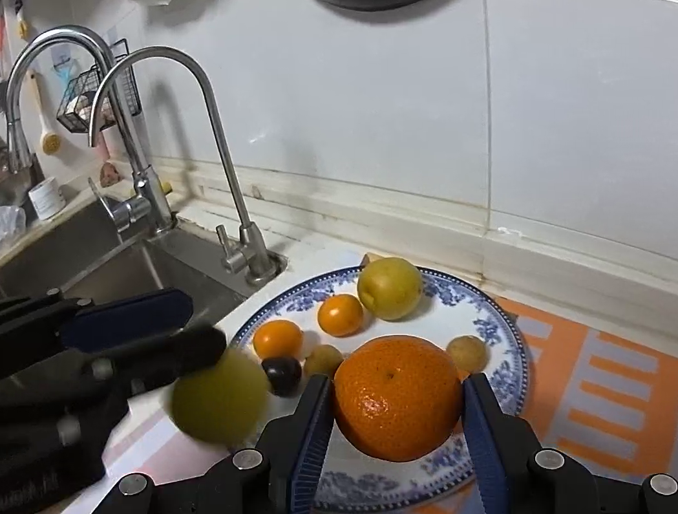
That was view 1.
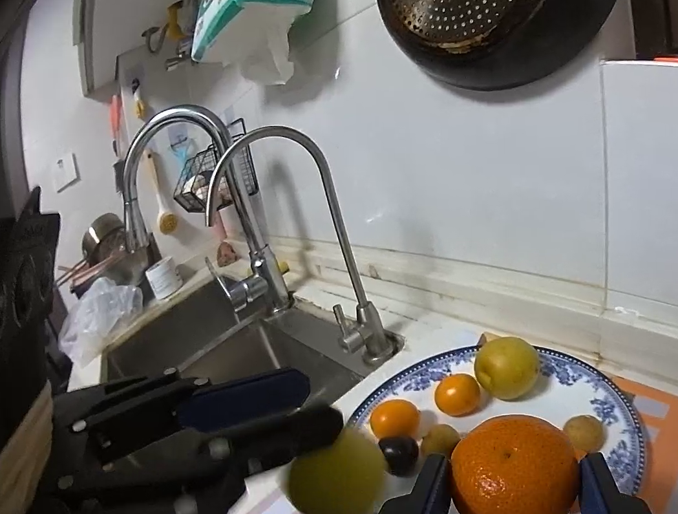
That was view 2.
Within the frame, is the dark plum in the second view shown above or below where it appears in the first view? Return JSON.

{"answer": "below"}

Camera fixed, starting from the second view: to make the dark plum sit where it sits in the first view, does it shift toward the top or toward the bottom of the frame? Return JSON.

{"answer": "toward the top"}

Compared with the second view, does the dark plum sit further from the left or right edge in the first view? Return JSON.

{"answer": "right"}

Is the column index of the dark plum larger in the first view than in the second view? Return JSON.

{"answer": "no"}

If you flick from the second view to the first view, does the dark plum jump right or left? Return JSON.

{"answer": "left"}

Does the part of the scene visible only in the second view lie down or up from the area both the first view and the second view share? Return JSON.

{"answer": "up"}

